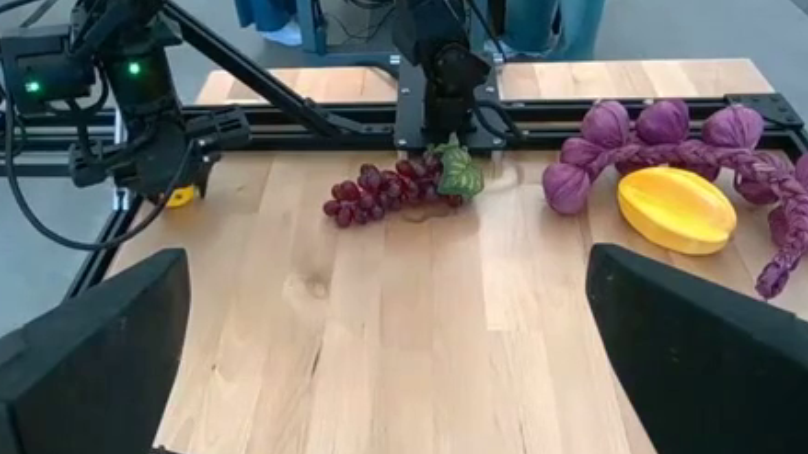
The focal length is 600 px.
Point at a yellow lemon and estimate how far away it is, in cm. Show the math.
Position in the image: (678, 210)
Opposite edges: (657, 244), (692, 173)
Apparent size = sqrt((692 - 657)**2 + (244 - 173)**2) = 79 px
Actual size ~ 7.4 cm
Depth = focal length * actual size / apparent size = 600 * 7.4 / 79 = 56.2 cm
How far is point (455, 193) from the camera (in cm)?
61.2
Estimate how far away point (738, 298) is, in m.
0.08
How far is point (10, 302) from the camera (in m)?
1.65
